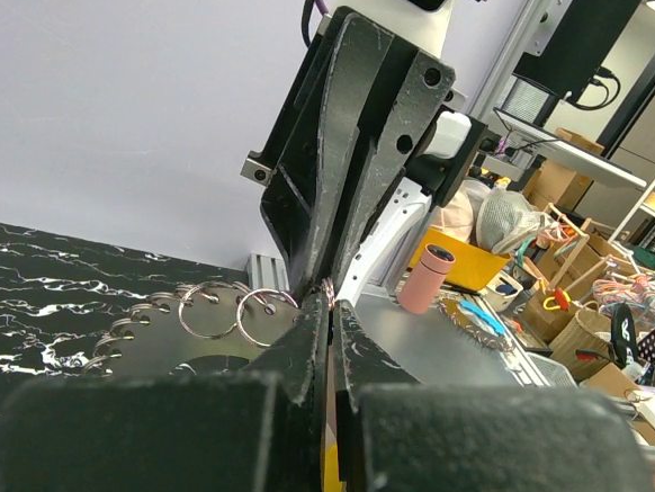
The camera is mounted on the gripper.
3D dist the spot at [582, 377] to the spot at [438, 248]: 75.7 inches
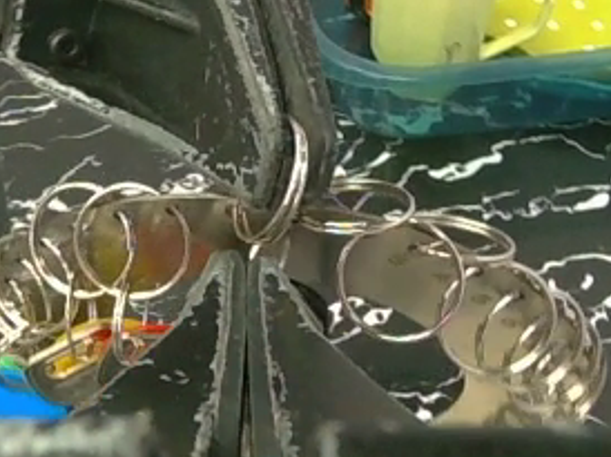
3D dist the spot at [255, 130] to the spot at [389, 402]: 2.7 inches
